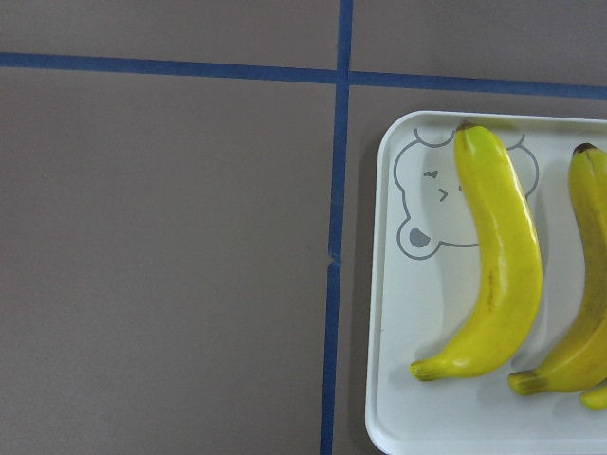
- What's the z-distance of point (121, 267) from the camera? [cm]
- Its depth is about 32.8 cm.
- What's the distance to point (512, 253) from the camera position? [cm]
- Its depth is about 31.1 cm.
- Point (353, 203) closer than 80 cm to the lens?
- yes
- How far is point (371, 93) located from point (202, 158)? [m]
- 0.134 m
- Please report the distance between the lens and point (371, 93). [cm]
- Around 32.8 cm.
